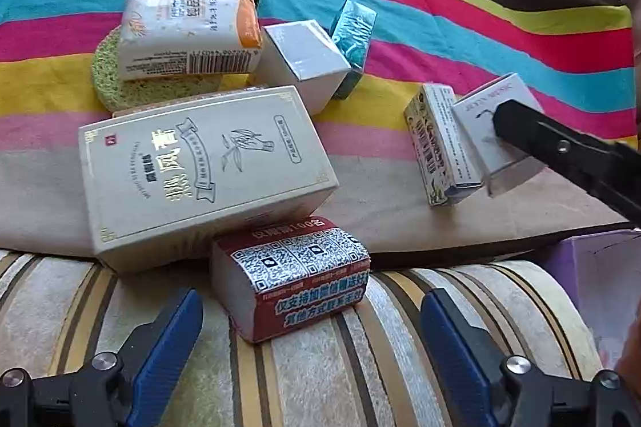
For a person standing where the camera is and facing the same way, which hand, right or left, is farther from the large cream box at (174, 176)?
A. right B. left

A. right

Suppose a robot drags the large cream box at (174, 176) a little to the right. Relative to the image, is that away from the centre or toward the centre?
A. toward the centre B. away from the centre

A. toward the centre

